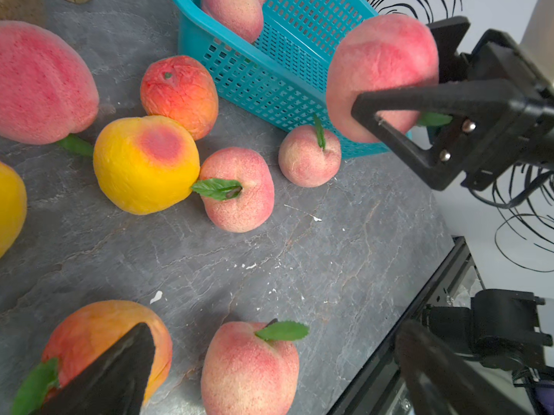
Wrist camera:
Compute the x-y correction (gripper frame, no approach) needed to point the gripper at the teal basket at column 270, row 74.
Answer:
0.2 in left, 2.6 in up
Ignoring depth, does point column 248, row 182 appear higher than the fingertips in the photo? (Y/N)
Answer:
Y
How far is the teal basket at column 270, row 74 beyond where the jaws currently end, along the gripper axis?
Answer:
8.8 in
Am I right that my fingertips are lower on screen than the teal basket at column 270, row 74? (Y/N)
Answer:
Y
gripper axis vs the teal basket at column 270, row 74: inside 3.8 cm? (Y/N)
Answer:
N
